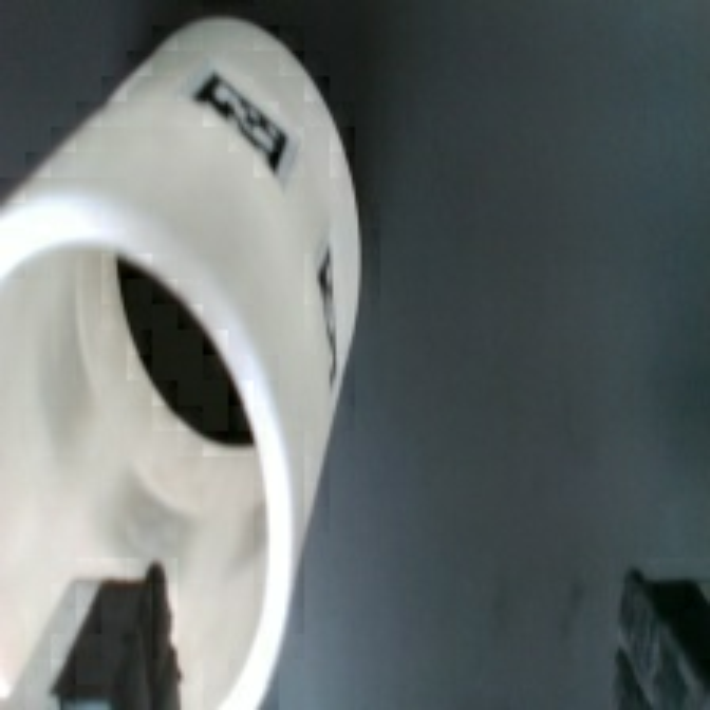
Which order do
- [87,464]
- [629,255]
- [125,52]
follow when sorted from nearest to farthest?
[87,464], [125,52], [629,255]

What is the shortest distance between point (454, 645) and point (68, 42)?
19.2 centimetres

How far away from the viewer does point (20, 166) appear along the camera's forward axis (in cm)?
17.0

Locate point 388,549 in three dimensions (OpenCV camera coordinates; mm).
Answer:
(12, 46, 203)

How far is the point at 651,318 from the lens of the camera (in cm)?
19.0

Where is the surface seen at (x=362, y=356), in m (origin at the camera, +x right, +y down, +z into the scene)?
(0.001, 0.001, 0.187)

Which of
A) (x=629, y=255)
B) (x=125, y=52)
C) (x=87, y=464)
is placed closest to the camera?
(x=87, y=464)

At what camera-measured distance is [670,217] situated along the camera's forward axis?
183 millimetres

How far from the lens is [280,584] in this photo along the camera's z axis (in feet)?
0.29

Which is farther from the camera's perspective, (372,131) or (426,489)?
(426,489)

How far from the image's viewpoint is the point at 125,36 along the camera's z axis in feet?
0.54

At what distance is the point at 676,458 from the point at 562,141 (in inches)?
3.53

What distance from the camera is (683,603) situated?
7.8 cm

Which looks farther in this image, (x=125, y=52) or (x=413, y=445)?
(x=413, y=445)

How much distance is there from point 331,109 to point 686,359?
5.73 inches

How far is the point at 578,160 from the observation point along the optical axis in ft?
0.58

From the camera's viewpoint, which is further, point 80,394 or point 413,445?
point 413,445

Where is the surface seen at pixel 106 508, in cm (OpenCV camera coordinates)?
(-6.7, 2.4, 13.3)

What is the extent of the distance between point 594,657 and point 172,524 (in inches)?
6.98

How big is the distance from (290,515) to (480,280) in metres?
0.12

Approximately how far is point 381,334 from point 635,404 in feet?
0.33

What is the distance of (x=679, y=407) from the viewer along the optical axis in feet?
0.65

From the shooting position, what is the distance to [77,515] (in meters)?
0.12
